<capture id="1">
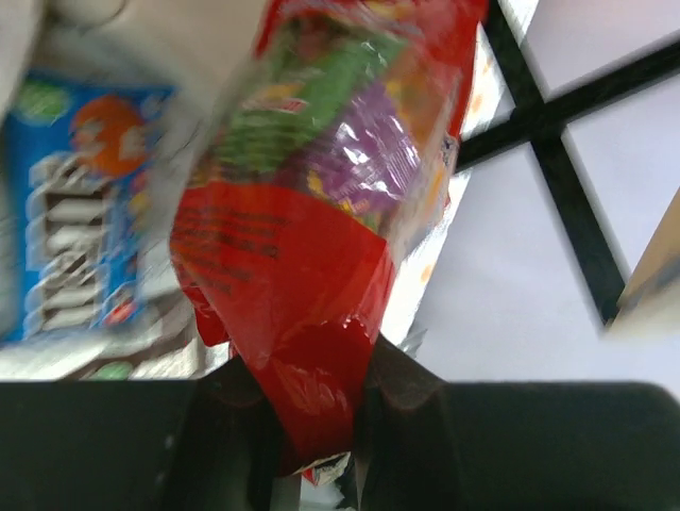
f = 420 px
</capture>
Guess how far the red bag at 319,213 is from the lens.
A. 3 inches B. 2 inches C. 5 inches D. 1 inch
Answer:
A
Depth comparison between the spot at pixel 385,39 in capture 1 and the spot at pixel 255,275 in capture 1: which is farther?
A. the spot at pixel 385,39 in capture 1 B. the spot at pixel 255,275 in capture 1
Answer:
A
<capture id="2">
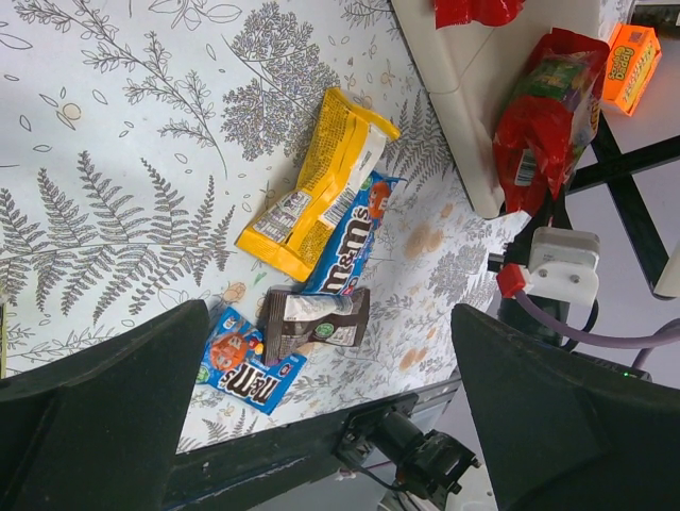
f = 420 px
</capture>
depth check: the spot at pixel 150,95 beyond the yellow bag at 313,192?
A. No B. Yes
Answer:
A
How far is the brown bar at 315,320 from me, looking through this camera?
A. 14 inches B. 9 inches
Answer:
A
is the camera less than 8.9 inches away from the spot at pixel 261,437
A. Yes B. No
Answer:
B
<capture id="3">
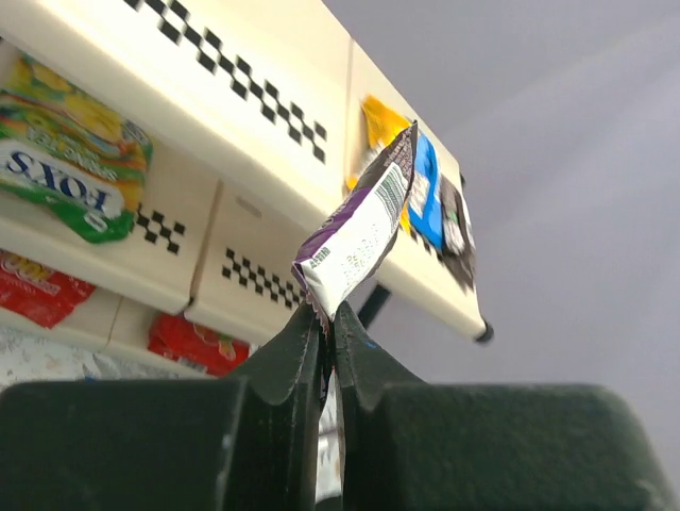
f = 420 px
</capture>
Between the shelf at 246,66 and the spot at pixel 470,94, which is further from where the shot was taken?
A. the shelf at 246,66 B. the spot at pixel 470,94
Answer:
B
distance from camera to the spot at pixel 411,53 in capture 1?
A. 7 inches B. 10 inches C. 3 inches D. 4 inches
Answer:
D
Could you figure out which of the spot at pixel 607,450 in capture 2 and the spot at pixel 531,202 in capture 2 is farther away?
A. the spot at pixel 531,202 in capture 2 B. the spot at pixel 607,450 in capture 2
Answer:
A
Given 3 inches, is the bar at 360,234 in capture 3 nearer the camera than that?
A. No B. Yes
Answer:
A
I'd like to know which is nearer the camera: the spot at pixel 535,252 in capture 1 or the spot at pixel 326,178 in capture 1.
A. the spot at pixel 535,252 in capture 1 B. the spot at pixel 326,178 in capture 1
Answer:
B
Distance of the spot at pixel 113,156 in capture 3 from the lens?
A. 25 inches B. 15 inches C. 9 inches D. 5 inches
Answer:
B
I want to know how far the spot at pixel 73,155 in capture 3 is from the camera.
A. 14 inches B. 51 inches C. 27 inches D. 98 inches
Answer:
A
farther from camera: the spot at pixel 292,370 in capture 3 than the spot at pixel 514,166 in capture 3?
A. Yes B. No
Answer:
B
